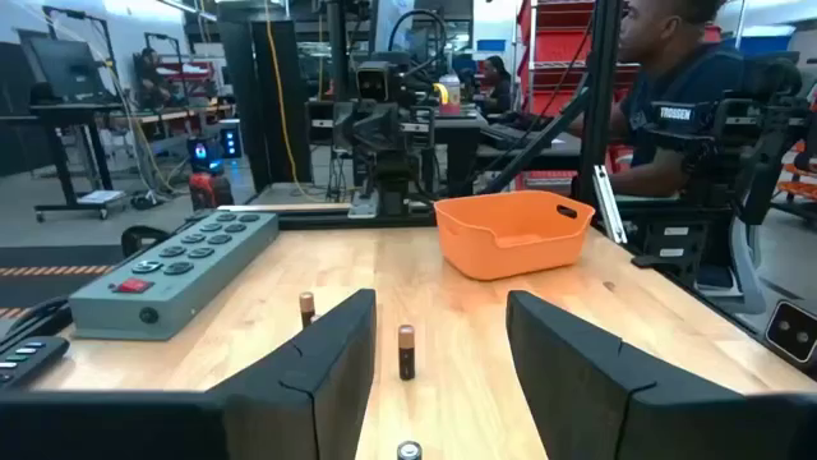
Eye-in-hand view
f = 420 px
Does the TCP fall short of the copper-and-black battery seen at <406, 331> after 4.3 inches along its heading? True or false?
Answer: True
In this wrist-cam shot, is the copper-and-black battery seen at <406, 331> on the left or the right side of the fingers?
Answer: left
